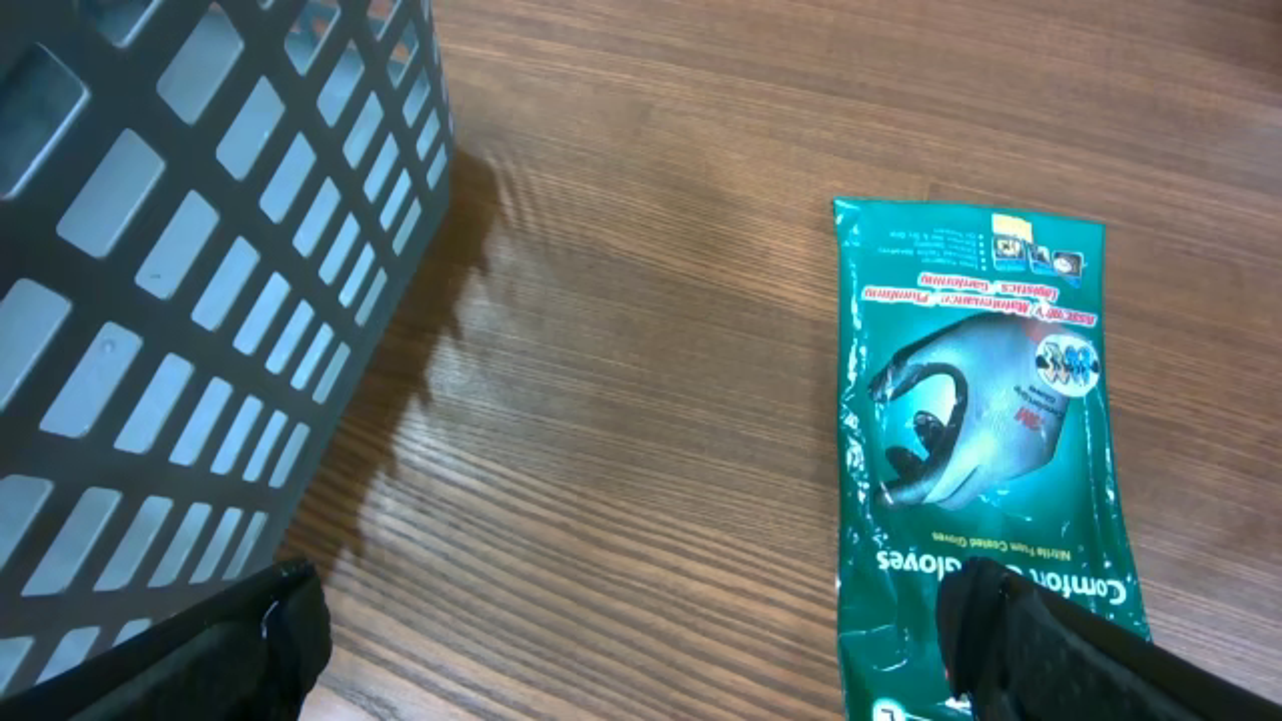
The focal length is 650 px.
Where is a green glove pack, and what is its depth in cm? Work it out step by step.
Position in the image: (972, 403)
Opposite edges: (841, 459), (1111, 458)
Size in the image = √((1111 - 841)² + (459 - 458)²) = 270 px
Real size ≈ 12.5 cm
Distance = focal length · real size / size in the image = 650 · 12.5 / 270 = 30.1 cm
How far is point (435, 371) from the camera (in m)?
0.324
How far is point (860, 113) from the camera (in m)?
0.380
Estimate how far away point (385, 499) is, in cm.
30.4
